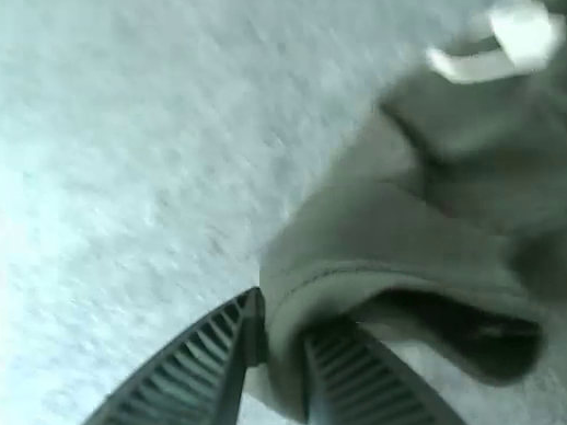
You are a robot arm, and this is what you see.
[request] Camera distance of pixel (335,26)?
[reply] Approximately 10.2 inches.
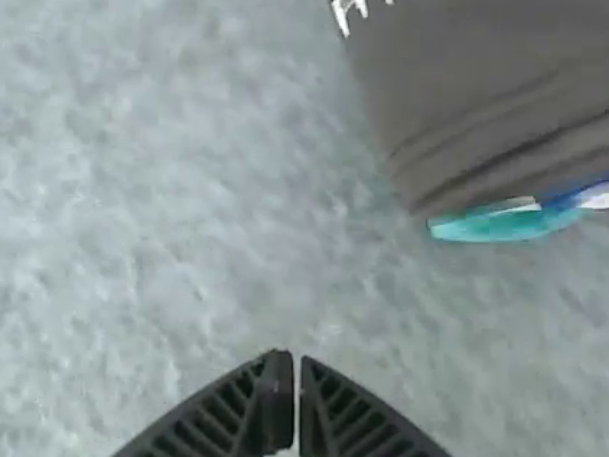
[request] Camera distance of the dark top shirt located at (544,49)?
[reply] Approximately 7.1 inches.
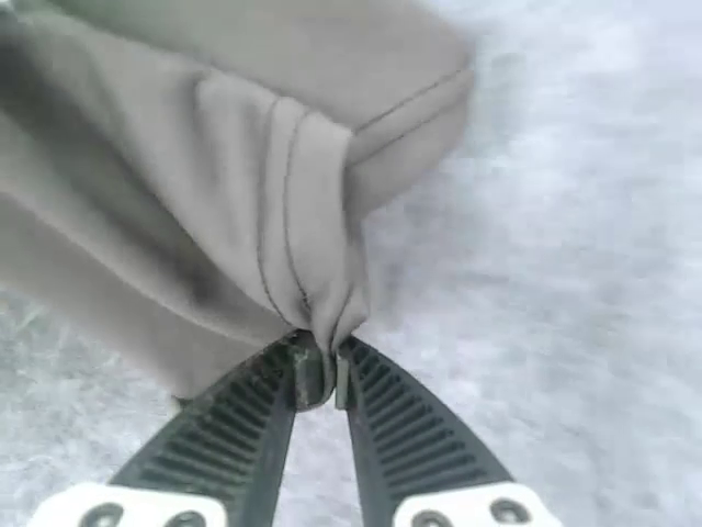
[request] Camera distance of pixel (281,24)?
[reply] Approximately 6.5 inches.
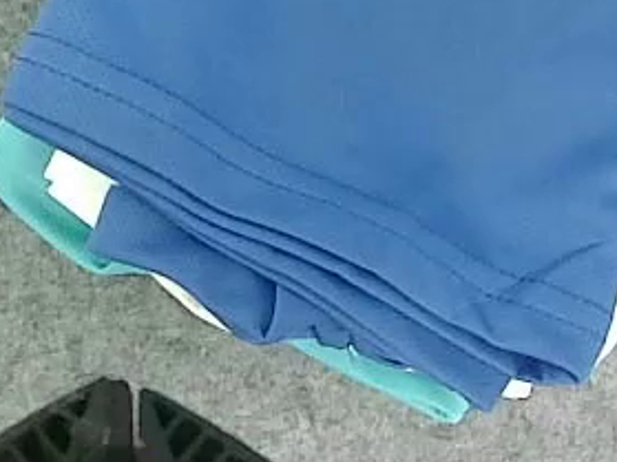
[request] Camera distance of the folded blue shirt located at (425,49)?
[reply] Approximately 9.2 inches.
